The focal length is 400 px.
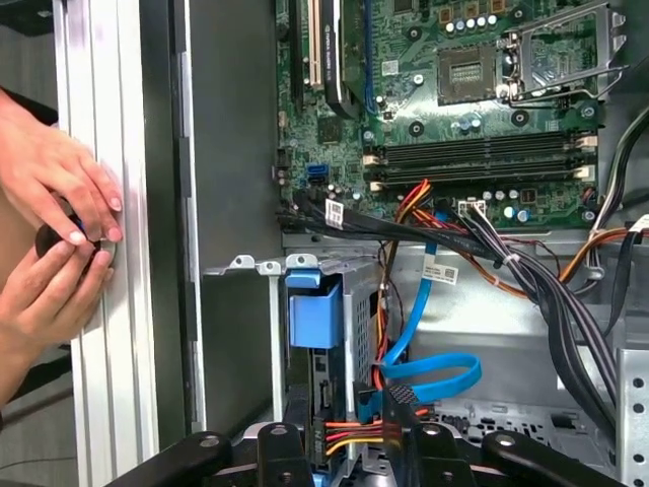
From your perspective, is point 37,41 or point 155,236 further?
point 37,41

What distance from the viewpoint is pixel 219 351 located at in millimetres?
258

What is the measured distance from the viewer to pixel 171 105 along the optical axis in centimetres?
20.7

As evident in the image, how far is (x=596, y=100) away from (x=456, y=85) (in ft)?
0.311

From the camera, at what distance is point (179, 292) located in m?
0.210

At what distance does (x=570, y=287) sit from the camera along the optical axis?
0.278 m

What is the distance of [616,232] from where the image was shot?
0.253 metres

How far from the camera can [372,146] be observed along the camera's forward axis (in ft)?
1.025

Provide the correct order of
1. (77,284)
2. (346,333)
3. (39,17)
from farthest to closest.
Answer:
1. (39,17)
2. (77,284)
3. (346,333)

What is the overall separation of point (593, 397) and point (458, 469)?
138 millimetres

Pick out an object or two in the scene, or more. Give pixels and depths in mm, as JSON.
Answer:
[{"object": "motherboard", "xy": [477, 112], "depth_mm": 302}, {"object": "blue caddy", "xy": [312, 308], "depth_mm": 203}]

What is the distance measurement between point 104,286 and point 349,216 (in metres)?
0.331

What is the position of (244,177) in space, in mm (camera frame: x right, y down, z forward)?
(-57, -52, 297)

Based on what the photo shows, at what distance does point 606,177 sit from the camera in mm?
279

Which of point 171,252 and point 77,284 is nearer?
point 171,252

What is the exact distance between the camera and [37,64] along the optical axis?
67.31 inches

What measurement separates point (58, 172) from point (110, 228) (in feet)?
0.240

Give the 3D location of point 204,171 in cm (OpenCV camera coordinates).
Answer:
(-7.1, -4.6, 24.2)
